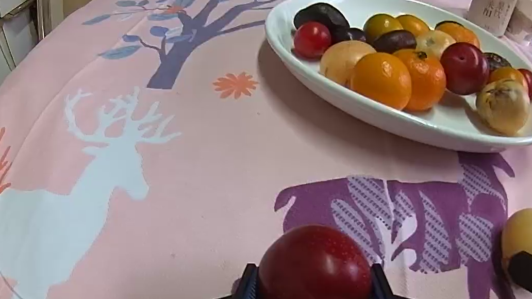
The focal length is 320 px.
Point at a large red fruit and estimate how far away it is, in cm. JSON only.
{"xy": [315, 275], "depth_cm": 9.6}
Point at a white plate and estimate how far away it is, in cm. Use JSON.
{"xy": [450, 115], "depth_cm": 21.2}
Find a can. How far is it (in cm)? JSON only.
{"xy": [493, 3], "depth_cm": 33.9}
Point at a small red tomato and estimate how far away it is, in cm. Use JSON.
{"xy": [312, 38], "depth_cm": 21.7}
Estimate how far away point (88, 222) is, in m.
0.137
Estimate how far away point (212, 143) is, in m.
0.182
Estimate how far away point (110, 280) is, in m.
0.123
